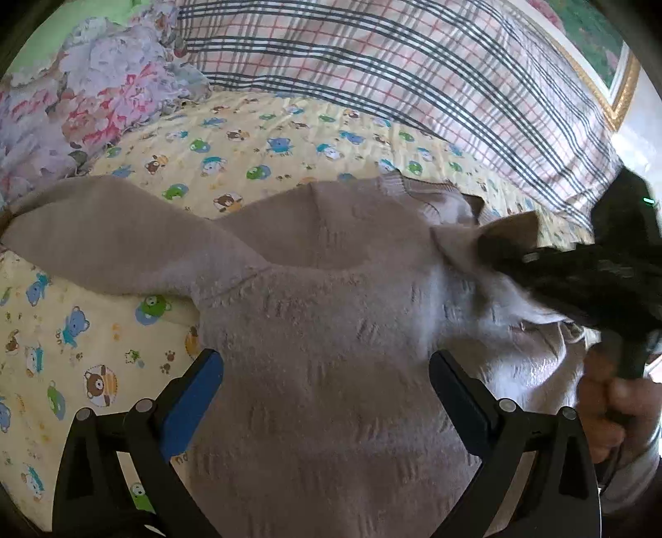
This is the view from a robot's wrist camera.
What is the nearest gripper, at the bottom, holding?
Nothing; its jaws are open.
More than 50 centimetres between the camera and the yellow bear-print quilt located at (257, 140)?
No.
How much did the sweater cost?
I can't tell the sweater's price from a photo.
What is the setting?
It looks like a bed covered with a yellow cartoon-print sheet.
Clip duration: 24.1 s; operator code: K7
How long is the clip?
The clip is 24.1 s long.
